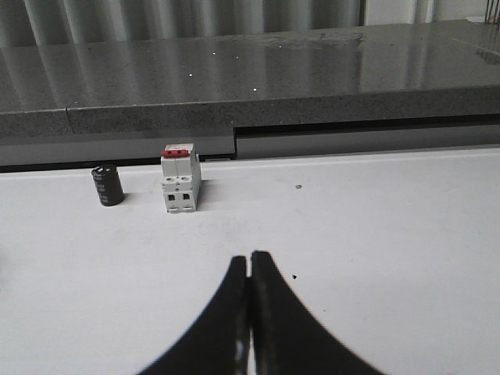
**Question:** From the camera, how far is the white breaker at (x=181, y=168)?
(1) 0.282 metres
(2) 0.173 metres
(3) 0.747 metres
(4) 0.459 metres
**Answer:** 4

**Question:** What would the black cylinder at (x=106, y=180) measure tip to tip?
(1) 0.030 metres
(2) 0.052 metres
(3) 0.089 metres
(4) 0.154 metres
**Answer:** 2

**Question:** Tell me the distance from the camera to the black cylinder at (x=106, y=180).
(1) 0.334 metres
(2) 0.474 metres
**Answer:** 2

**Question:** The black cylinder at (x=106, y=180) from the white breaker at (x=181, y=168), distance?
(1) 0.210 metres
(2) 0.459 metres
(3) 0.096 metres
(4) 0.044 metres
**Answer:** 3

